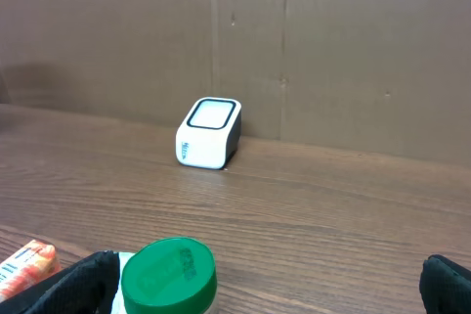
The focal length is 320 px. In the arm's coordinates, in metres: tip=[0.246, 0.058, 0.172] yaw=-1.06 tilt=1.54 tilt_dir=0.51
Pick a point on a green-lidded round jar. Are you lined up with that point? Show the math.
Green-lidded round jar: at (168, 275)
Where the gripper would land, going straight down: below the picture
Gap right in the picture ≈ -0.069 m
Gap up in the picture ≈ 0.093 m
Picture right, in the arm's axes = (cos(yaw), sin(yaw)) = (cos(-1.06), sin(-1.06)) = (0.489, -0.872)
Picture up, in the arm's axes = (-sin(yaw), cos(yaw)) = (0.872, 0.489)
Move = gap right × picture right + gap up × picture up = -0.069 × (0.489, -0.872) + 0.093 × (0.872, 0.489) = (0.047, 0.106) m
Target = tip + move = (0.246, 0.058) + (0.047, 0.106) = (0.293, 0.164) m
Length of the move = √(0.047² + 0.106²) = 0.116 m
Lined up (within 0.02 m)? 0.116 ≥ 0.02, so no
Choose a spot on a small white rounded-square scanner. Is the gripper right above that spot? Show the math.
Small white rounded-square scanner: at (209, 130)
Where the gripper would land, going straight down: below the picture
Gap right in the picture ≈ -0.101 m
Gap up in the picture ≈ 0.418 m
Picture right, in the arm's axes = (cos(yaw), sin(yaw)) = (cos(-1.06), sin(-1.06)) = (0.489, -0.872)
Picture up, in the arm's axes = (-sin(yaw), cos(yaw)) = (0.872, 0.489)
Move = gap right × picture right + gap up × picture up = -0.101 × (0.489, -0.872) + 0.418 × (0.872, 0.489) = (0.315, 0.292) m
Target = tip + move = (0.246, 0.058) + (0.315, 0.292) = (0.561, 0.350) m
Length of the move = √(0.315² + 0.292²) = 0.430 m
Lined up (within 0.02 m)? 0.430 ≥ 0.02, so no
